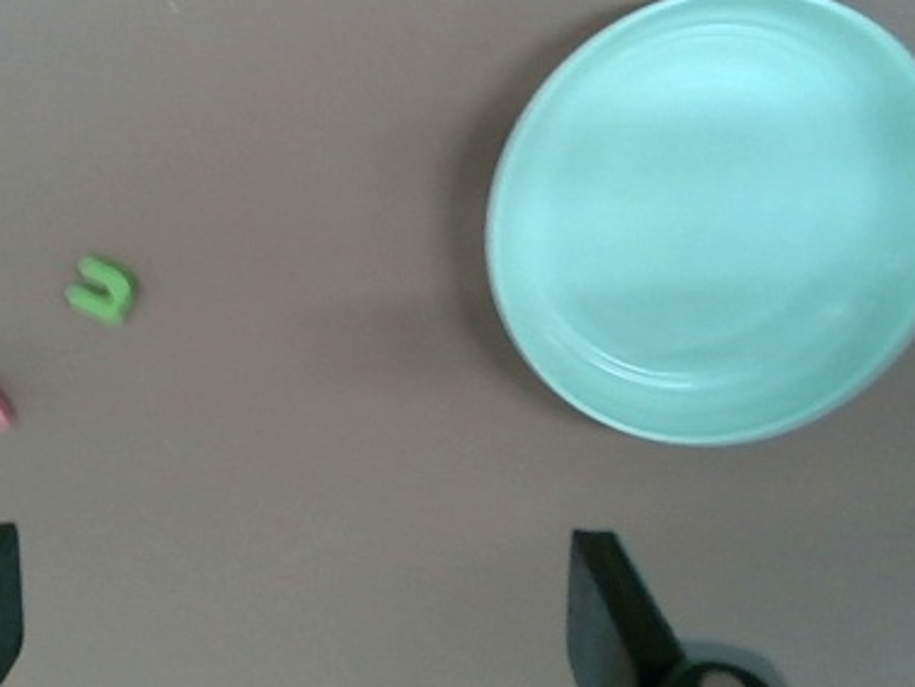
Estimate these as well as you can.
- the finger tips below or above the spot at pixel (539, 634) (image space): above
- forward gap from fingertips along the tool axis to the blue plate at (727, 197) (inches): 9.8
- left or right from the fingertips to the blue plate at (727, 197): right
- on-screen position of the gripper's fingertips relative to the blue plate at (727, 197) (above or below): below
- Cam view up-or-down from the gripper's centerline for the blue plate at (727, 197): up
